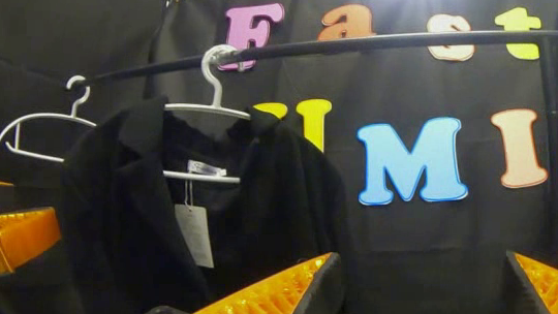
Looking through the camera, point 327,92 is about 45 inches away.
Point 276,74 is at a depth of 48 inches.
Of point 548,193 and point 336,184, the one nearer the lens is point 336,184.
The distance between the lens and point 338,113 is 43 inches.
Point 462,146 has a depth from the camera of 35 inches.
